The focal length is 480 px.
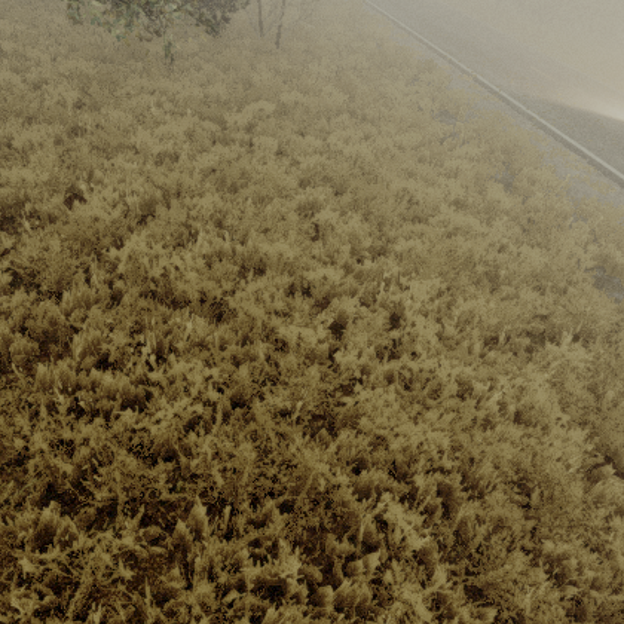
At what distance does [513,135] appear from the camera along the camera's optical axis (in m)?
10.6

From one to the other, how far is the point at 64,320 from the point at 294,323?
2.31 metres

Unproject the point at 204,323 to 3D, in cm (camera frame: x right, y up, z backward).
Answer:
(-116, -9, -512)

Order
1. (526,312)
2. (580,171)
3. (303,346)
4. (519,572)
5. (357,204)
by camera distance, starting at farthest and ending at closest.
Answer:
1. (580,171)
2. (357,204)
3. (526,312)
4. (303,346)
5. (519,572)

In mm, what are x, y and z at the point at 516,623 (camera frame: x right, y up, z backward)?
(1571, -2361, -4006)

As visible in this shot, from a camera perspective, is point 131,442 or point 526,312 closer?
point 131,442

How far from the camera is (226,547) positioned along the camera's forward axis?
365 cm

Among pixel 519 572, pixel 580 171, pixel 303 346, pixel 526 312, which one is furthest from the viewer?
pixel 580 171

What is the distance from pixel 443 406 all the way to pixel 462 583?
142 centimetres

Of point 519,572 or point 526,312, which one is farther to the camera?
point 526,312

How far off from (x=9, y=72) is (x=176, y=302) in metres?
6.24

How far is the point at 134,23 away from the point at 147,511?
865 centimetres

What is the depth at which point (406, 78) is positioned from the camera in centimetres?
1356

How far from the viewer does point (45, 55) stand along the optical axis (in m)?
9.13

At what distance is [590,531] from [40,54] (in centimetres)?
1166

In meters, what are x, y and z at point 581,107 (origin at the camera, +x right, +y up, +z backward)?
(8.72, 6.67, -14.82)

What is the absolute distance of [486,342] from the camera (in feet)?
20.6

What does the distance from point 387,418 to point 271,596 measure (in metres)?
1.69

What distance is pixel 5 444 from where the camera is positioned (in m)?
3.89

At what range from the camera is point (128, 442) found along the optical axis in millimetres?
3944

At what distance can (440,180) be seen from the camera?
8395 mm

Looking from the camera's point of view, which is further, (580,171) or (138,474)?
(580,171)

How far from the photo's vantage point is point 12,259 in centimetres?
511
